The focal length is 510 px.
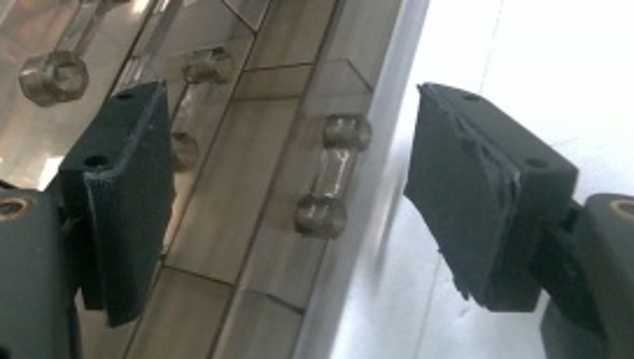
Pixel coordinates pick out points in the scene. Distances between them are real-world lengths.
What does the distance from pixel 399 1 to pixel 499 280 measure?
0.121 meters

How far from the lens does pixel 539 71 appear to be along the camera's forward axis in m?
0.140

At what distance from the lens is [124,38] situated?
11.3cm

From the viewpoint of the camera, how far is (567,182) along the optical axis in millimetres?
80

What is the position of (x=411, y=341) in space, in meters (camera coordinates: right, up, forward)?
(0.022, -0.039, 0.126)

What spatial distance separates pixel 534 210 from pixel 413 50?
3.89 inches

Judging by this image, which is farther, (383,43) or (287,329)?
(383,43)

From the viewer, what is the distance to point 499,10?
0.156 meters

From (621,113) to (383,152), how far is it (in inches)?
2.32

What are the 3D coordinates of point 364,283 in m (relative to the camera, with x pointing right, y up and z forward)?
(0.012, -0.028, 0.139)

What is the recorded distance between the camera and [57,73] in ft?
0.315

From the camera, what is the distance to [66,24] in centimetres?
10.2

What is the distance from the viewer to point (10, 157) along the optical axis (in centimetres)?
9.6

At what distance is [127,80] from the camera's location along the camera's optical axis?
115 mm

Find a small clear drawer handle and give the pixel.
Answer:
(332,176)

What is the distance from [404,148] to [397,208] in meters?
0.019

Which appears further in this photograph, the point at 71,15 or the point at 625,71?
the point at 625,71
